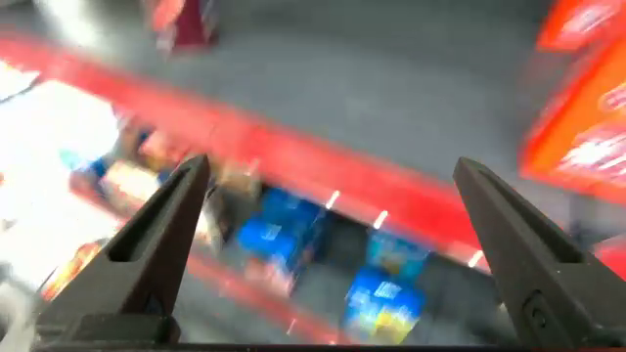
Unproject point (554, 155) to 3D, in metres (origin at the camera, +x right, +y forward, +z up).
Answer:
(0.143, 0.187, 0.011)

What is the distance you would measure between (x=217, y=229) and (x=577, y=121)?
59.2 centimetres

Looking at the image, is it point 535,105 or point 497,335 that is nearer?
point 535,105

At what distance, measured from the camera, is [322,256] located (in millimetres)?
611

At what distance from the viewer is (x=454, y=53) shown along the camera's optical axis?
315mm

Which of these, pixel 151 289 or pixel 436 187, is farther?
pixel 436 187

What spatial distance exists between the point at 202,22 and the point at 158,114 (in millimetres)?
105

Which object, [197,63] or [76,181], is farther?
[76,181]

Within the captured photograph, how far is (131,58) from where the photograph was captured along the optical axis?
336mm

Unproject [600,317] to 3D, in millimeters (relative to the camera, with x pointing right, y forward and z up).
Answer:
(57, 63, -28)

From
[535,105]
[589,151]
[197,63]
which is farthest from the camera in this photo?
[197,63]

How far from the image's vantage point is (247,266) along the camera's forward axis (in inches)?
22.21

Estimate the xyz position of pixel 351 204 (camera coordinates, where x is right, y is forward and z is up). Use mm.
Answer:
(30, 237, -22)

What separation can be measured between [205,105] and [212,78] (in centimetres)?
3.9

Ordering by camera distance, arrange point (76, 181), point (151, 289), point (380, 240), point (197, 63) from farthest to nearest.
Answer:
1. point (76, 181)
2. point (380, 240)
3. point (197, 63)
4. point (151, 289)

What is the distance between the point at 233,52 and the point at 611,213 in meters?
0.334

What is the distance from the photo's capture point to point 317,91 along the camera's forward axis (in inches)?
11.09

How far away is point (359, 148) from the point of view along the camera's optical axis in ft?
0.758

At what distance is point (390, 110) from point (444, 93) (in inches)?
2.09

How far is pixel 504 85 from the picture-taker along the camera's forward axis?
276 millimetres

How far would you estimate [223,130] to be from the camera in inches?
10.76

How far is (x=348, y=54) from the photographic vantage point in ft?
1.063

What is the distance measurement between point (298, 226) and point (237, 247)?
16.8cm
